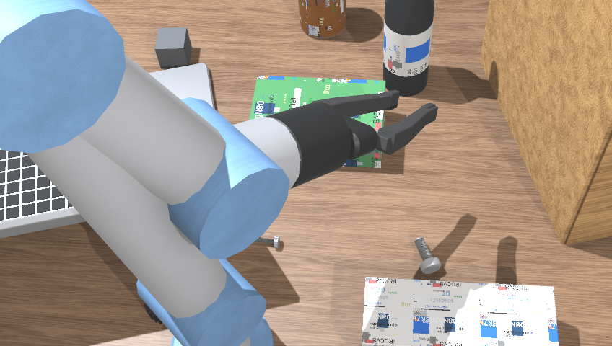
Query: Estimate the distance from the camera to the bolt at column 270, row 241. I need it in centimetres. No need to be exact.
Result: About 92 cm.
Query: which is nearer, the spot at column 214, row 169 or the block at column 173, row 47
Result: The spot at column 214, row 169.
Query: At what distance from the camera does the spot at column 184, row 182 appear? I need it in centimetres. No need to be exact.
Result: About 51 cm.
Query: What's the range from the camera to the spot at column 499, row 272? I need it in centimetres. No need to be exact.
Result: About 88 cm.
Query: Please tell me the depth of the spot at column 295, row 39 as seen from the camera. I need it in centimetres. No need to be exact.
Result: About 111 cm.
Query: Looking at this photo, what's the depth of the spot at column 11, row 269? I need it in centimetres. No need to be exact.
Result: About 93 cm.
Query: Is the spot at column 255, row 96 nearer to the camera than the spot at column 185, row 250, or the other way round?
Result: The spot at column 185, row 250.
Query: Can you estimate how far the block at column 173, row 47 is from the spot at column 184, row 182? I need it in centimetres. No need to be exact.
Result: About 59 cm.
